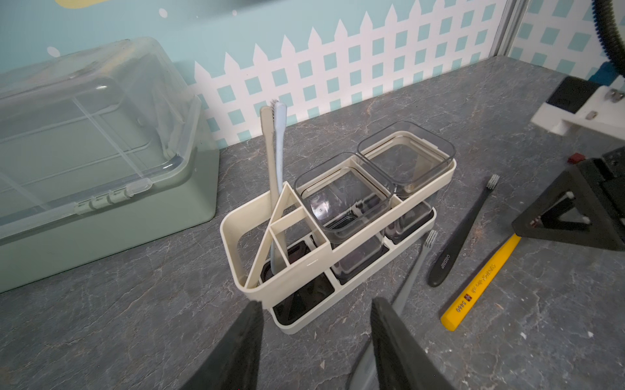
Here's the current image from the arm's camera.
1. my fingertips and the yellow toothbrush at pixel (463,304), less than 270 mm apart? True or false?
true
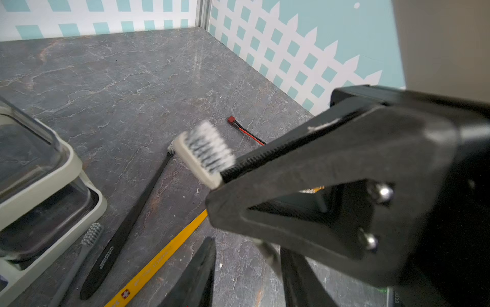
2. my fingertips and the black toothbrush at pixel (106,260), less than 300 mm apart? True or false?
true
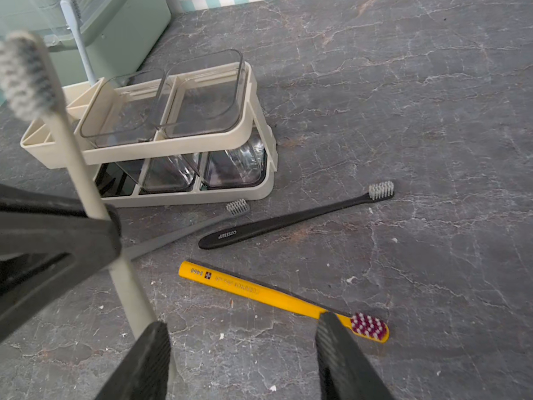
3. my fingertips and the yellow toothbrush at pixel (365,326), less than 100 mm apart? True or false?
false
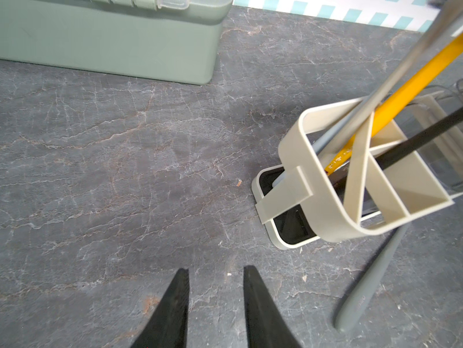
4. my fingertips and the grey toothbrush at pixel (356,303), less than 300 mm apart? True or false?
true
